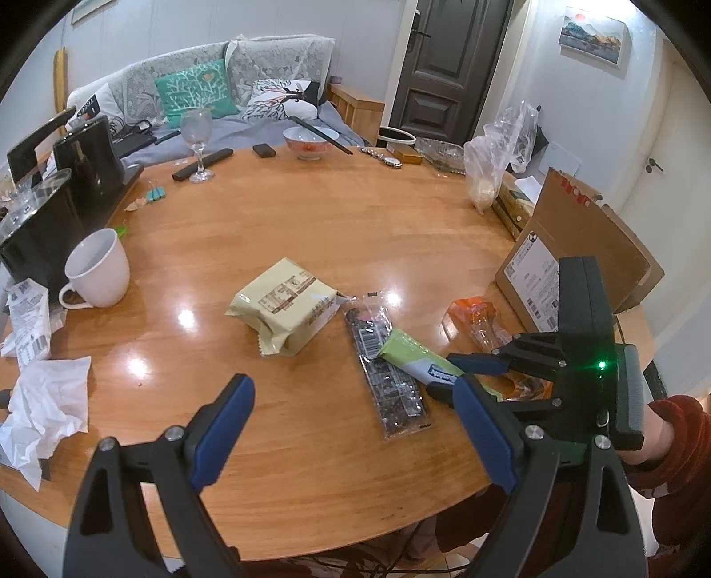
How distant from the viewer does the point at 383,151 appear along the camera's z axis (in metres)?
0.62

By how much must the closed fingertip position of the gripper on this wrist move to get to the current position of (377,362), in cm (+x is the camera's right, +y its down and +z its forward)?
(2.1, 2.0, 10.6)

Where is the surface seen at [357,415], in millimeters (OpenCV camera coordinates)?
(2, 94, 210)

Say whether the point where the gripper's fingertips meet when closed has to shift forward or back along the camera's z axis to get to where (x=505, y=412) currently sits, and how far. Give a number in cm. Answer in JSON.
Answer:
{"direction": "back", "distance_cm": 5.1}

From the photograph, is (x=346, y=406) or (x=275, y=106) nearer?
(x=346, y=406)

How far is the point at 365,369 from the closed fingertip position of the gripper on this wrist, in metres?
0.10

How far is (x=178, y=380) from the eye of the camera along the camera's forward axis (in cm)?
19.7

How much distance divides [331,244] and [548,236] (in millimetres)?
265

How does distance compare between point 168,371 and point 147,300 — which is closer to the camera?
point 168,371

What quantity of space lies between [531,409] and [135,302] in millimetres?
385

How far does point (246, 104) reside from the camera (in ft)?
3.63

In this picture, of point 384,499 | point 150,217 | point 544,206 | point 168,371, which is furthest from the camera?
point 150,217

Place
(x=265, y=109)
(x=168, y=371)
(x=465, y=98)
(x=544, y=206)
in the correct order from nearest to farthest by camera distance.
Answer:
(x=168, y=371) → (x=544, y=206) → (x=265, y=109) → (x=465, y=98)

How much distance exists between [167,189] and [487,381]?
57.9cm

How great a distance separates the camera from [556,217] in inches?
8.78

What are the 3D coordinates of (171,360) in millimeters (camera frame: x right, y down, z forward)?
(-170, 55, 207)

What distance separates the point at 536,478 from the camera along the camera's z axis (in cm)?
4.9

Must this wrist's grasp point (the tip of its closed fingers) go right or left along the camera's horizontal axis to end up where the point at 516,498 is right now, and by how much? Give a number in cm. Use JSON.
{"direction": "right", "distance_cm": 4.0}

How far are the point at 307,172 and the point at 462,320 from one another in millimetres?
385

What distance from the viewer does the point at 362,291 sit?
11.74 inches

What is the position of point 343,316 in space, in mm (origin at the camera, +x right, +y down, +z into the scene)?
(-11, 15, 271)

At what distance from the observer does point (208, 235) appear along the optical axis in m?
0.32

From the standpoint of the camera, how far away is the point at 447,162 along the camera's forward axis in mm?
577

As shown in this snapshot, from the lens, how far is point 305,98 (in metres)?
1.11

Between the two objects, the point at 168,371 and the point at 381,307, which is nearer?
the point at 168,371

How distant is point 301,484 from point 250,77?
5.629 feet

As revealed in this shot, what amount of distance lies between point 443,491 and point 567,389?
12.5 cm
